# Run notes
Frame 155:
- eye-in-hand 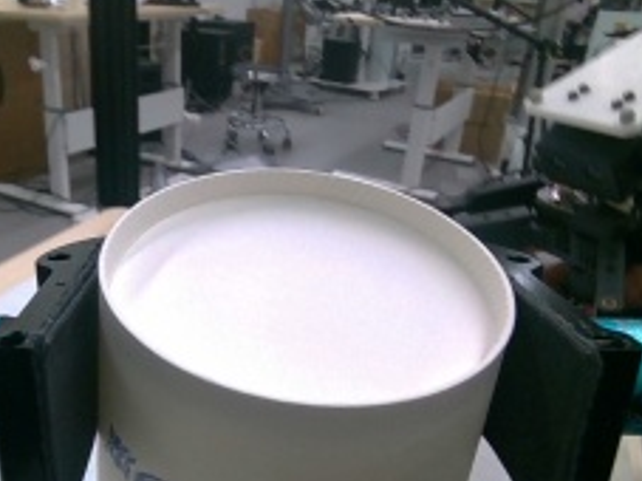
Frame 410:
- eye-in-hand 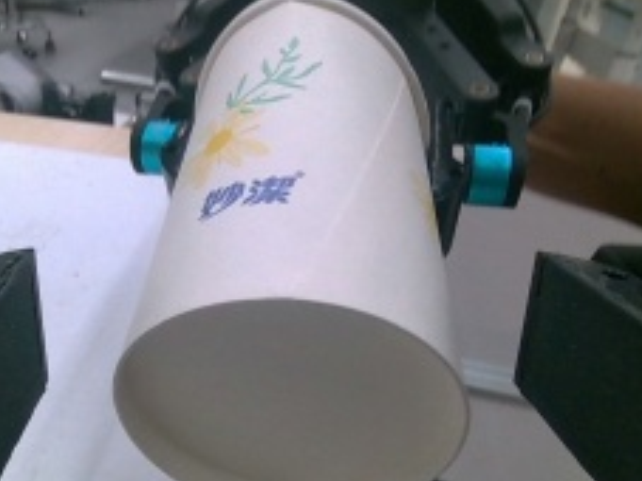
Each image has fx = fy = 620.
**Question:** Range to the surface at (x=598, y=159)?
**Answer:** Measured from the camera, the surface at (x=598, y=159) is 31.2 centimetres away.

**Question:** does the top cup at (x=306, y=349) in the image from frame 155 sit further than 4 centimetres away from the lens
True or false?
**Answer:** true

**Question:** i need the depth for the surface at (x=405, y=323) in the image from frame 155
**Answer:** From where the picture was taken, the surface at (x=405, y=323) in the image from frame 155 is about 8.7 centimetres away.

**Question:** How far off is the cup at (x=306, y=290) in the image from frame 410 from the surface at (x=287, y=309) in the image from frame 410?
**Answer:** A straight line from the surface at (x=287, y=309) in the image from frame 410 to the cup at (x=306, y=290) in the image from frame 410 would be 0.3 centimetres long.

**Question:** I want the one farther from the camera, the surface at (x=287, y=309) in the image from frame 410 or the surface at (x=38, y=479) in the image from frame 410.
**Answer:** For the surface at (x=287, y=309) in the image from frame 410 versus the surface at (x=38, y=479) in the image from frame 410, the deeper object is the surface at (x=38, y=479) in the image from frame 410.

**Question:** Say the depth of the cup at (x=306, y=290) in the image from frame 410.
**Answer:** The picture puts the cup at (x=306, y=290) in the image from frame 410 at a depth of 7.4 centimetres.

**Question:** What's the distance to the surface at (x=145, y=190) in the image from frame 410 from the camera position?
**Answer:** Seen from the camera, the surface at (x=145, y=190) in the image from frame 410 lies at a depth of 43.8 centimetres.

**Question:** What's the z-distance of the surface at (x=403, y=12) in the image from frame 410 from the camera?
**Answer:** The surface at (x=403, y=12) in the image from frame 410 sits 20.2 centimetres from the camera.

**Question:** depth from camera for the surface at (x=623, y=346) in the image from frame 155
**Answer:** From the look of it, the surface at (x=623, y=346) in the image from frame 155 is 8.0 centimetres from the camera.

